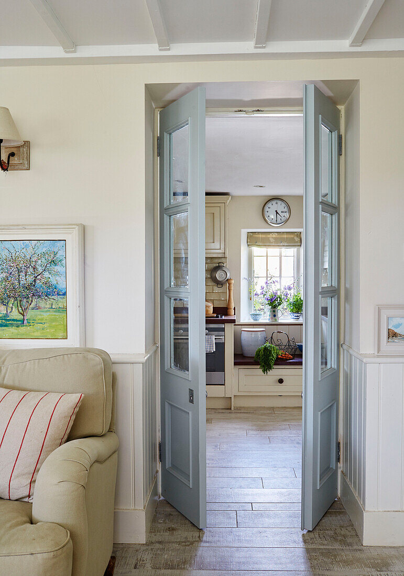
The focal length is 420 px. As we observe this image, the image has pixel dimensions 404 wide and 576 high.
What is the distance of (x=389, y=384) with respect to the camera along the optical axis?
7.18 ft

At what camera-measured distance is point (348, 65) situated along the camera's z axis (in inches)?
87.6

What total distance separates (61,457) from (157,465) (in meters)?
1.20

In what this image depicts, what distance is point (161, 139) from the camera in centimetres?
251

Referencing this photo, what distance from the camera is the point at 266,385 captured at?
15.2ft

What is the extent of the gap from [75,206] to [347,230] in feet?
5.10

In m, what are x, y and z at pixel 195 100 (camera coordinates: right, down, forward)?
(-0.04, -0.99, 2.23)

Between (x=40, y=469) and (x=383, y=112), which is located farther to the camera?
(x=383, y=112)

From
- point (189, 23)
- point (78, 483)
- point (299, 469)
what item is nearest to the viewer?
point (78, 483)

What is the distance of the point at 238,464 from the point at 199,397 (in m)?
1.25

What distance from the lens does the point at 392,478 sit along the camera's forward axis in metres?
2.20

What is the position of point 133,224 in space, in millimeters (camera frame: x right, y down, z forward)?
(-369, -339, 2266)

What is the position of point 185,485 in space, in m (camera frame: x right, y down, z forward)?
(-0.09, 1.11, 2.38)

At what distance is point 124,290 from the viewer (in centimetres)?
228

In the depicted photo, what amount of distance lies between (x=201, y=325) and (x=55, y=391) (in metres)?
0.80

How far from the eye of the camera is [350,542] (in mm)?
2205

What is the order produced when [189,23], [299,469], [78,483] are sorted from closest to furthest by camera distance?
1. [78,483]
2. [189,23]
3. [299,469]

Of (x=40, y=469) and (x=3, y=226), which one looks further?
(x=3, y=226)

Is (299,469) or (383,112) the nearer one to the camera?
(383,112)

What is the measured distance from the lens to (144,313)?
2283 millimetres

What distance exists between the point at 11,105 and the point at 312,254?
1805 millimetres

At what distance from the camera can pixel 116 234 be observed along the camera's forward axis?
89.5 inches

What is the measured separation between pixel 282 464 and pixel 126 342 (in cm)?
171
